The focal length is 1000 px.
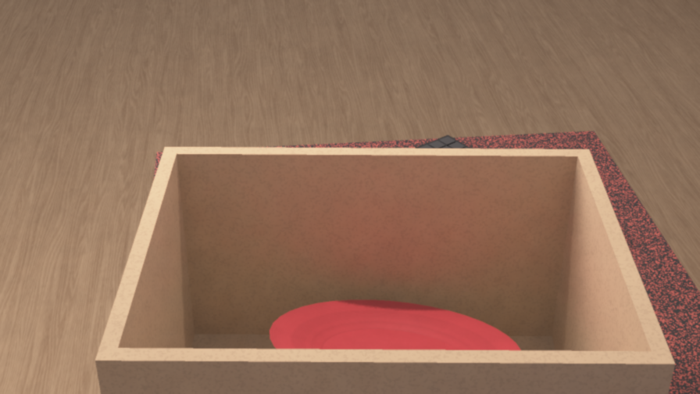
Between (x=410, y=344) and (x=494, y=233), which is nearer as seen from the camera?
(x=410, y=344)

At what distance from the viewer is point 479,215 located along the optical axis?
3.182 ft

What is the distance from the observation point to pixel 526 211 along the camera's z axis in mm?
967

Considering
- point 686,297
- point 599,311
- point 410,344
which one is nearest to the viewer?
point 599,311

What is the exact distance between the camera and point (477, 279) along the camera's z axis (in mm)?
1011

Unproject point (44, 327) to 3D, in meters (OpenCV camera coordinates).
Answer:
(-0.633, 0.270, 2.080)

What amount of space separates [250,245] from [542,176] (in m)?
0.29

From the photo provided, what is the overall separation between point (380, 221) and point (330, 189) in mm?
60

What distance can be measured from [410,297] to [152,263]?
11.93 inches

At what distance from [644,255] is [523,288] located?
238 millimetres

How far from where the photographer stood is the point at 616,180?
1.32 metres

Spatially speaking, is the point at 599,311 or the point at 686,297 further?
the point at 686,297

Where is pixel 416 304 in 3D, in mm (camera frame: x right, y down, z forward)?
(66, 106, 987)

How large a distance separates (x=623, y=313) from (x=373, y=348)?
0.753ft

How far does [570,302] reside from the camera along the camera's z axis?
3.152 feet

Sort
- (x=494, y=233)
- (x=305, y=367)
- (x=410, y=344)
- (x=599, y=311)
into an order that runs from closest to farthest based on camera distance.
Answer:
(x=305, y=367) → (x=599, y=311) → (x=410, y=344) → (x=494, y=233)

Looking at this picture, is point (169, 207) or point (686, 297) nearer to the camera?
point (169, 207)

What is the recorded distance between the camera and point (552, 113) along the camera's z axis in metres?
2.90

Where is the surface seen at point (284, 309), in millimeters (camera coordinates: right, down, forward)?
(-67, 116, 1033)

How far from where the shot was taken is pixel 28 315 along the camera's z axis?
2.11 metres

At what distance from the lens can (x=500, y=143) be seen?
140.6 cm

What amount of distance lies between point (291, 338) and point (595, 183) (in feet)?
0.99

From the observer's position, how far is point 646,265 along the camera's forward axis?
45.76 inches
